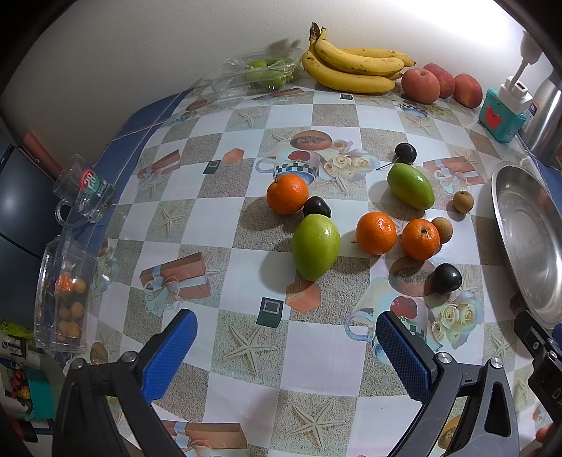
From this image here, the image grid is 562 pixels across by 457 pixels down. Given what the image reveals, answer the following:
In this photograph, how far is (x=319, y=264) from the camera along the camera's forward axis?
6.50 inches

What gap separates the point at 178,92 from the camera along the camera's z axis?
43.4 cm

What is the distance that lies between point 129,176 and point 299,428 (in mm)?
448

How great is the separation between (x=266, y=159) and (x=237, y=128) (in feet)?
0.308

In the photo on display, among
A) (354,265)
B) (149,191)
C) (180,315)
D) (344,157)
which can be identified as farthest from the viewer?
(149,191)

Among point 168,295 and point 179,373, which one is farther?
point 168,295

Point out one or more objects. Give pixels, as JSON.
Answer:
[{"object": "mug", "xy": [84, 190]}, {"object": "box", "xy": [65, 292]}]

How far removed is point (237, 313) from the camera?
18.6 centimetres

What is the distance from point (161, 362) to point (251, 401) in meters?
0.125

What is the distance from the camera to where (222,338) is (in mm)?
179

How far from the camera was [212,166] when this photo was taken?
10.46 inches

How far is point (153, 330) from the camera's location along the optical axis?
0.191m

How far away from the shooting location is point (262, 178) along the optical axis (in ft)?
0.793

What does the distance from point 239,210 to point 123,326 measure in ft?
0.677

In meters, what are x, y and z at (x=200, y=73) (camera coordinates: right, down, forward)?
(-0.217, -0.448, 0.388)

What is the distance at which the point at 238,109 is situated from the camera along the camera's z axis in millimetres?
309

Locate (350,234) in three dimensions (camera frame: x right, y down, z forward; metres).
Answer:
(0.062, -0.012, 0.198)

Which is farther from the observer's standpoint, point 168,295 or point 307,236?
point 168,295
